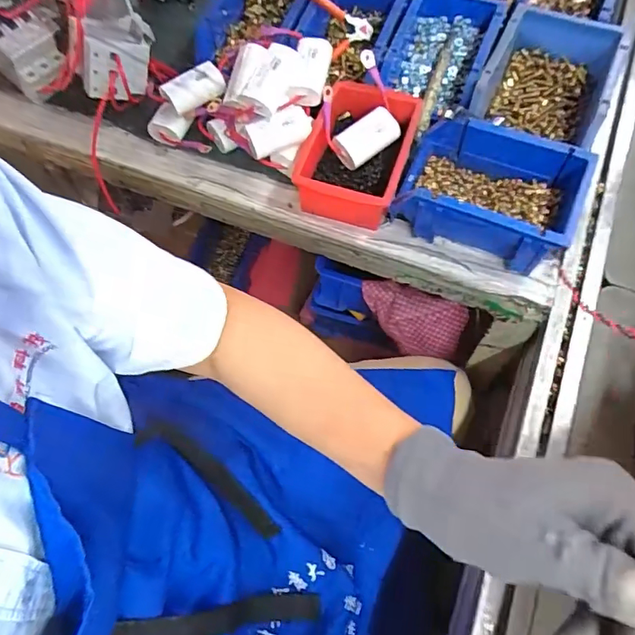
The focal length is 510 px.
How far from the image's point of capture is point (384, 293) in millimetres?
646

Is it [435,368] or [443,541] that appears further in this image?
[435,368]

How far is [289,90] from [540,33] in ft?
0.93

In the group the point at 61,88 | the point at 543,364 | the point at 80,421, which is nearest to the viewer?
the point at 80,421

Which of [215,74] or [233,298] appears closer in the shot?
[233,298]

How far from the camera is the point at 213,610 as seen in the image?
0.44 metres

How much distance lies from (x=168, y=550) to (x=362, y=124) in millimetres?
439

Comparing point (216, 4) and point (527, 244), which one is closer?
point (527, 244)

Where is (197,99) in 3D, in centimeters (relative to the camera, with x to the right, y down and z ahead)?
(-12.9, -23.6, 55.1)

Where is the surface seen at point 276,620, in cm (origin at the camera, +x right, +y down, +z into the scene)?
(-4.1, 29.8, 50.2)

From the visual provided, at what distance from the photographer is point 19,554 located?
0.851 ft

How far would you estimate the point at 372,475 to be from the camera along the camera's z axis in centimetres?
29.8

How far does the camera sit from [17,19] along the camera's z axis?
563 millimetres

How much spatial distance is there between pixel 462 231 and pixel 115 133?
1.321 feet

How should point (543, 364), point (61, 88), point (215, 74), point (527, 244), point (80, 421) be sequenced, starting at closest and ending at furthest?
point (80, 421), point (527, 244), point (543, 364), point (215, 74), point (61, 88)

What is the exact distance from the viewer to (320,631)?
513mm

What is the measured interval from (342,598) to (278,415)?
288mm

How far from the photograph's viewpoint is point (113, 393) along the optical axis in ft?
1.15

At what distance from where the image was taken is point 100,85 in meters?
0.54

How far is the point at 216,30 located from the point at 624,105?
498 millimetres

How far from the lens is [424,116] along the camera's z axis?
0.52 metres

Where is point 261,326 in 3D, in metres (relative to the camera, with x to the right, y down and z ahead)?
(-0.041, 0.007, 0.373)

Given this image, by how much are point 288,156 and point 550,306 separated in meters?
0.30
